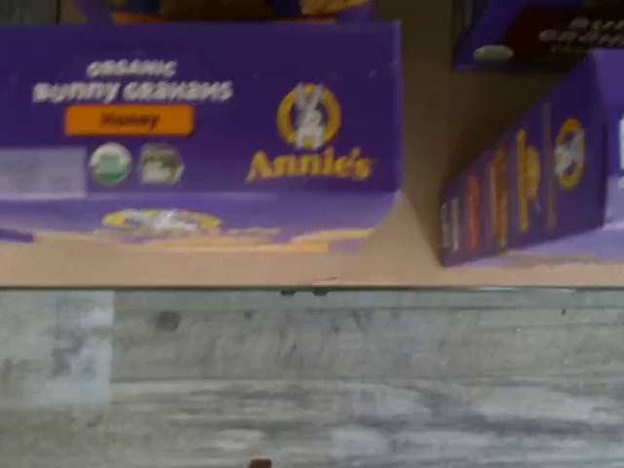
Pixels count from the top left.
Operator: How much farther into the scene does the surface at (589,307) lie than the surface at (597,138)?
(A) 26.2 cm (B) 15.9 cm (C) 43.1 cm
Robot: A
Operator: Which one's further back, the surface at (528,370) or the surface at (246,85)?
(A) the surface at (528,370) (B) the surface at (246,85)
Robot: A
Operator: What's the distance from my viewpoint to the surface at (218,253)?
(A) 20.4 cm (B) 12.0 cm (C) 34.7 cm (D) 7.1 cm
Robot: C
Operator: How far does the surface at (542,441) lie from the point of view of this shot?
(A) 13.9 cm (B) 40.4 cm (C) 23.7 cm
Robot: B
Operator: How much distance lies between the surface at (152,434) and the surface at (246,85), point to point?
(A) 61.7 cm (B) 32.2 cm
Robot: B
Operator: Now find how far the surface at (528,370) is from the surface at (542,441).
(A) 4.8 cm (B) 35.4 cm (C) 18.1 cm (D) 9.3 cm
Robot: A
